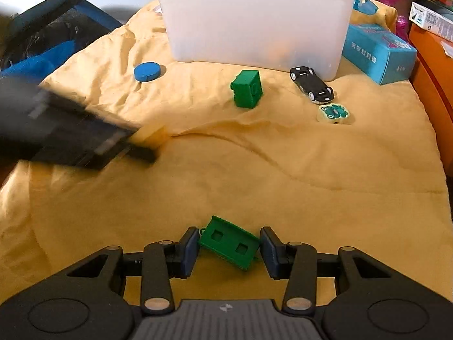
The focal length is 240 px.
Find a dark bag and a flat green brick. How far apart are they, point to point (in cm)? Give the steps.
Dark bag: at (48, 33), depth ≈ 65.5 cm
Flat green brick: at (229, 246), depth ≈ 13.8 cm
Offset across the image ≈ 98.6 cm
Depth offset = 65.5 − 13.8 = 51.7 cm
Total distance = √(offset across the image² + depth offset²) = √(98.6² + 51.7²) = 111.3 cm
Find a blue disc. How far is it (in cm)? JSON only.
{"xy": [147, 71], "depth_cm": 29.5}
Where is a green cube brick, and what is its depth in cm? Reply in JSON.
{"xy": [247, 89], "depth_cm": 23.0}
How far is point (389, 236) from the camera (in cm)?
14.8
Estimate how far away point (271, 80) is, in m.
0.28
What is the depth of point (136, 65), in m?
0.32
